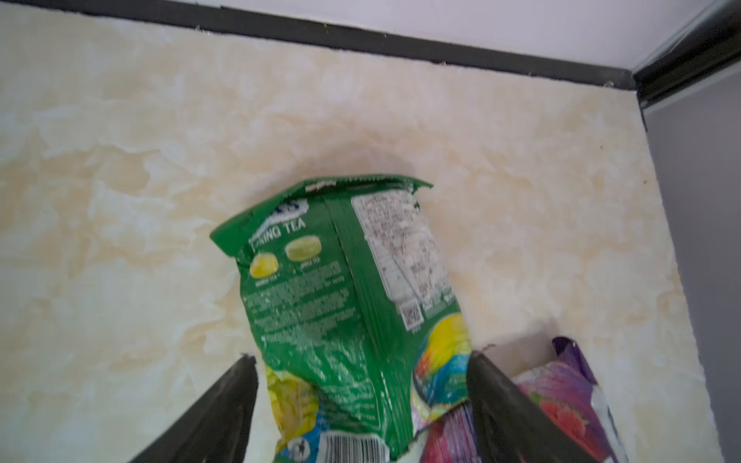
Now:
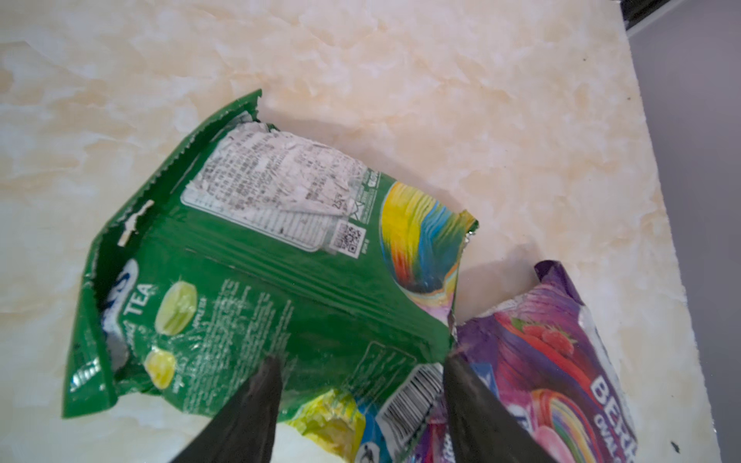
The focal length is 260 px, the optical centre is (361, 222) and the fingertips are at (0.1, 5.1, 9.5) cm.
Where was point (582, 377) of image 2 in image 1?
[592, 457]
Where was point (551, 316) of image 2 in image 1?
[566, 394]
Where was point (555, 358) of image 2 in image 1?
[568, 437]
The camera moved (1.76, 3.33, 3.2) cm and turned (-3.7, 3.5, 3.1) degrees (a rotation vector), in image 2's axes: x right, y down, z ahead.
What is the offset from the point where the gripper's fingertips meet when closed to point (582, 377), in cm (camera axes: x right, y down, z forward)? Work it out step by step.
Match in image 1: (592, 457)
Lens distortion: small, but non-square pixels can throw off triangulation
Depth by eye ≈ 11.7 cm
Right of the camera ≈ 10.0 cm
Down from the camera ≈ 6.5 cm
Offset = (right, down, depth) - fingertips = (10.0, 6.5, 11.7) - (0.1, 5.1, 9.5) = (9.9, 1.4, 2.2) cm
If I closed now, would that point be between the fingertips? no
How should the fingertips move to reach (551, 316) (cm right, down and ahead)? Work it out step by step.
Match in image 1: (566, 394)
Lens distortion: small, but non-square pixels can throw off triangulation
Depth by eye ≈ 13.4 cm
Right of the camera ≈ 9.9 cm
Down from the camera ≈ 4.5 cm
Offset = (right, down, depth) - fingertips = (9.9, 4.5, 13.4) - (0.1, 5.1, 9.5) = (9.8, -0.6, 3.9) cm
If I closed now, would that point be between the fingertips? no
